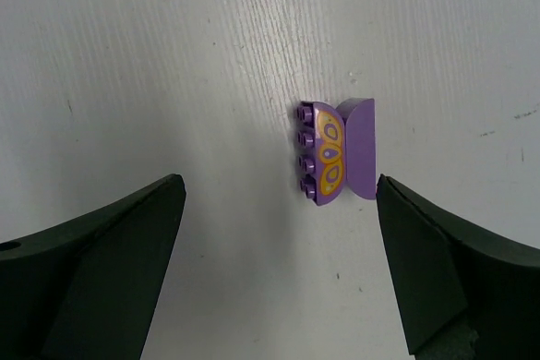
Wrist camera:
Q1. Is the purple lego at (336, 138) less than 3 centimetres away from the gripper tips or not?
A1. No

